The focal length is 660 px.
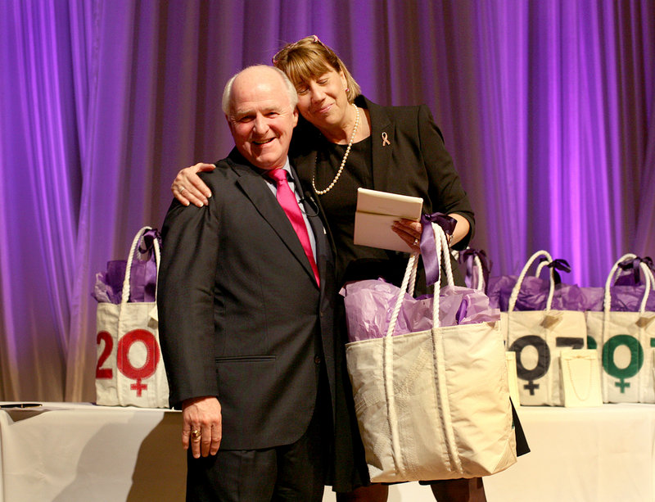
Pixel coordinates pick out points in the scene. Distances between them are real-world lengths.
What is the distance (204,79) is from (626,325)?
97.9 inches

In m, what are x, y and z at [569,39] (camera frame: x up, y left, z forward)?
(1.21, -1.38, 3.78)

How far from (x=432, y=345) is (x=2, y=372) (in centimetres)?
293

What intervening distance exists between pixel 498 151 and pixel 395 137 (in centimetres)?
200

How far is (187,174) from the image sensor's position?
62.4 inches

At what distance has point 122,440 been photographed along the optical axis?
90.9 inches

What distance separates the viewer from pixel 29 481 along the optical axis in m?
2.34

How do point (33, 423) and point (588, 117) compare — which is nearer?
point (33, 423)

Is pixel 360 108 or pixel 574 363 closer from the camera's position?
pixel 360 108

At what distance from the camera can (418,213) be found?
5.08 ft

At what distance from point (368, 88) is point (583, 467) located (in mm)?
2233

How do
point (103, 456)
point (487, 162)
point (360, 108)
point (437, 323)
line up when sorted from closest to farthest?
1. point (437, 323)
2. point (360, 108)
3. point (103, 456)
4. point (487, 162)

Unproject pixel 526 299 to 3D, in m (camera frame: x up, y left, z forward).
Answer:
(-0.20, -0.84, 2.79)

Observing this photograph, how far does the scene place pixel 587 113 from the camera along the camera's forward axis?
3775mm

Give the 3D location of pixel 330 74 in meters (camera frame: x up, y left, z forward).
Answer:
(0.49, -0.01, 1.84)

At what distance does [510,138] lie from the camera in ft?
12.3

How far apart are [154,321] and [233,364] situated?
1059 mm

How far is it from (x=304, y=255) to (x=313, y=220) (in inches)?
6.5

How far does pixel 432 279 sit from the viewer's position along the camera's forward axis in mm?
1519

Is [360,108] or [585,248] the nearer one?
[360,108]

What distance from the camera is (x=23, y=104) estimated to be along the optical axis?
11.9ft

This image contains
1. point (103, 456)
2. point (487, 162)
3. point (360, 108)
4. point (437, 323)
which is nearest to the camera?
point (437, 323)

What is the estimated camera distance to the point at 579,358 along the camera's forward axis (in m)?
2.66
